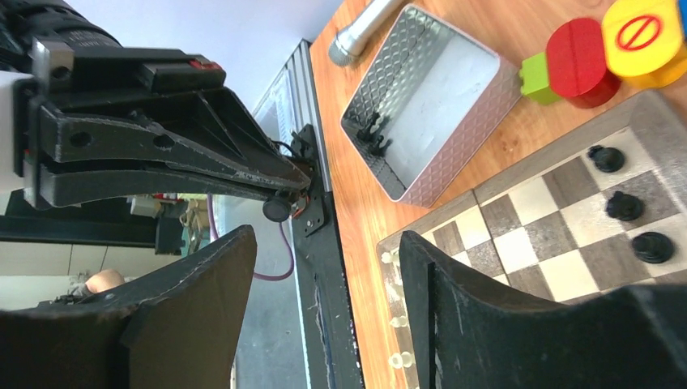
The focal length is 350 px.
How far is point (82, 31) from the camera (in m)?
0.181
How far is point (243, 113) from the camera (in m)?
0.215
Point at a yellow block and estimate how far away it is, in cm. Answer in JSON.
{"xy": [640, 24], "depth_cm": 23.2}
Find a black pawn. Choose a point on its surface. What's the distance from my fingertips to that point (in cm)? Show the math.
Where the fingertips would meet: at (326, 234), depth: about 14.9 cm
Black pawn: at (652, 245), depth: about 20.8 cm
Forward = object depth - fingertip depth = 20.8 - 14.9 = 5.9 cm
Right of the fingertips: about 19.5 cm
Down from the fingertips: about 1.4 cm
Distance = sqrt(forward^2 + right^2 + down^2) = sqrt(5.9^2 + 19.5^2 + 1.4^2) = 20.4 cm
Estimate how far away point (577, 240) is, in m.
0.249
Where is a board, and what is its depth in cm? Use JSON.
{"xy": [528, 228], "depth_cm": 27.7}
